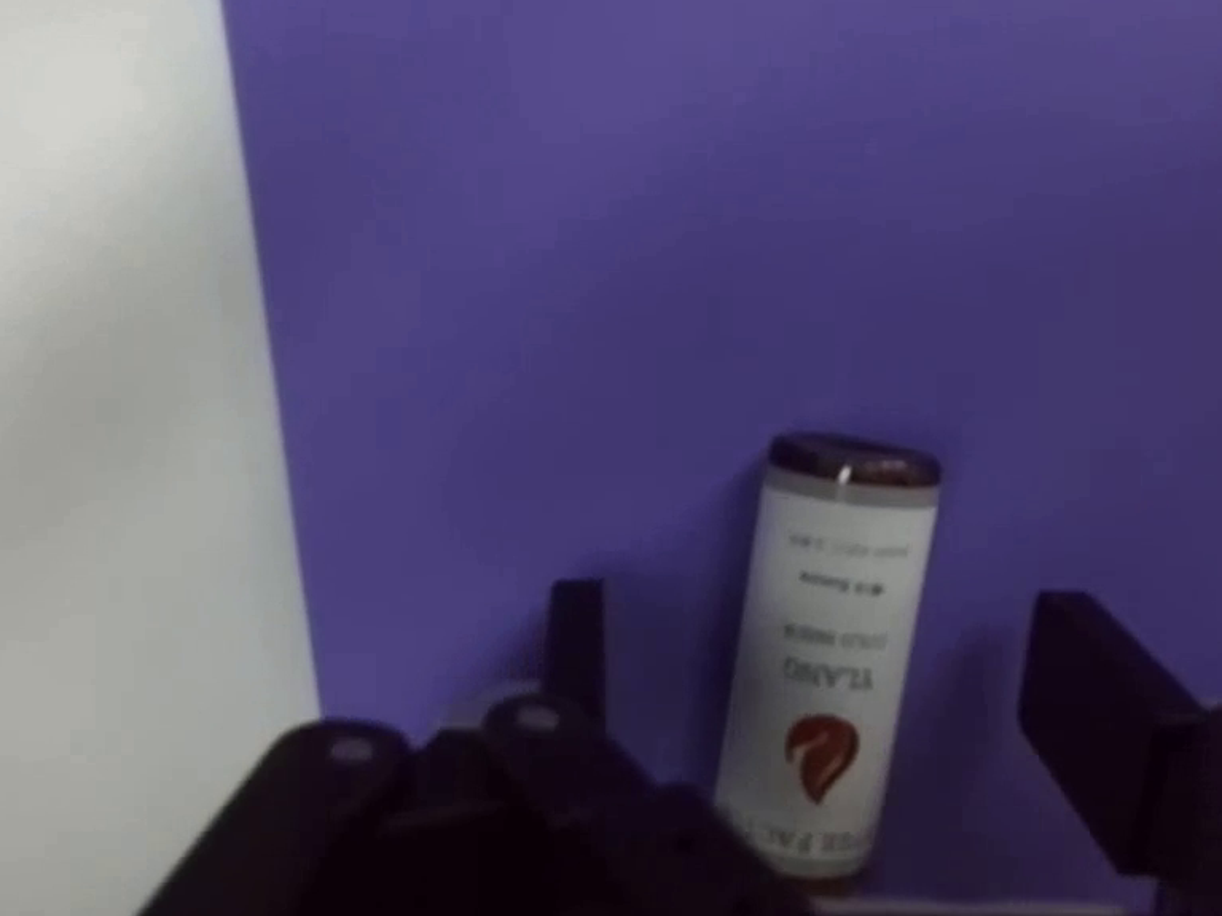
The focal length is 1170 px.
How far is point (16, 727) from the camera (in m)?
0.172
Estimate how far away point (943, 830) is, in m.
0.189
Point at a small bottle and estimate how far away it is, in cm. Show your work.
Position in the image: (827, 674)
Edges: (739, 643), (905, 674)
Span in pixels = sqrt((905 - 739)**2 + (674 - 643)**2) = 169 px
Real span ~ 2.3 cm
Distance from the camera = focal length * real span / span in pixels = 1170 * 2.3 / 169 = 15.9 cm
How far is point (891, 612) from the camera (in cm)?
15.6
